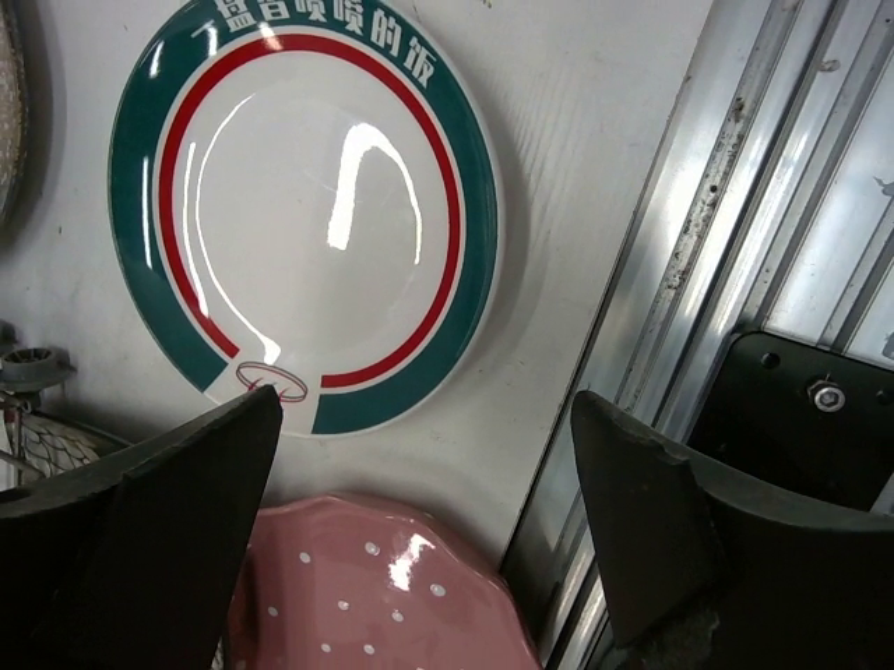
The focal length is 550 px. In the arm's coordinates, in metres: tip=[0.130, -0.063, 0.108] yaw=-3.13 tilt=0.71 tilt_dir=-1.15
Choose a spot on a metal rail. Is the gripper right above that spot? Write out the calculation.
Metal rail: at (699, 210)
Spot straight below the gripper: (509, 328)
Gap right in the image ≈ 0.073 m
Gap up in the image ≈ 0.051 m
Image right, in the arm's axes = (cos(yaw), sin(yaw)) = (cos(-3.13), sin(-3.13)) = (-1.000, -0.012)
Image up, in the arm's axes = (-sin(yaw), cos(yaw)) = (0.012, -1.000)
Move = gap right × image right + gap up × image up = 0.073 × (-1.000, -0.012) + 0.051 × (0.012, -1.000) = (-0.072, -0.052) m
Target = tip + move = (0.130, -0.063) + (-0.072, -0.052) = (0.058, -0.115) m
Length of the move = √((-0.072)² + (-0.052)²) = 0.089 m
Lined up (within 0.02 m)? 0.089 ≥ 0.02, so no
